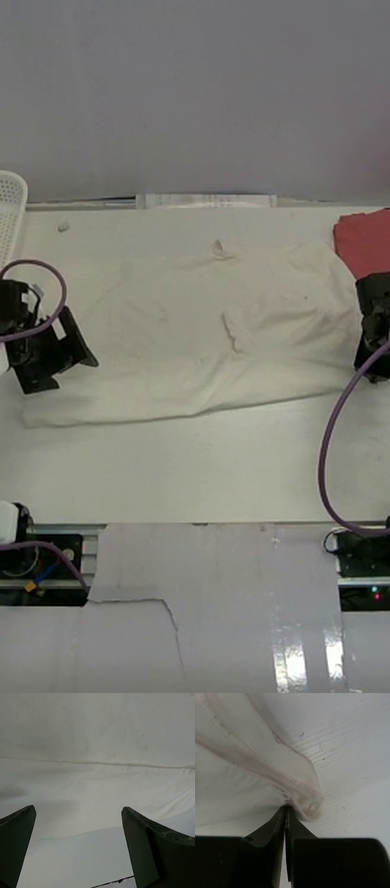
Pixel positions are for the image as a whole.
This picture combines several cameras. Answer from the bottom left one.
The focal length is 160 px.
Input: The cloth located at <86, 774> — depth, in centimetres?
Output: Maybe 19.6 cm.
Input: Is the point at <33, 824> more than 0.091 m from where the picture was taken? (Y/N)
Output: Y
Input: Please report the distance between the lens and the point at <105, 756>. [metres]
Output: It's 0.197 m away.
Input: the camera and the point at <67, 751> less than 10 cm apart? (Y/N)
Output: N
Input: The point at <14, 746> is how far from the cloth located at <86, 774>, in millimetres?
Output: My estimate is 87 mm.
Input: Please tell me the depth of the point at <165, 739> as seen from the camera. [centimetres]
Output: 23.2 cm from the camera.
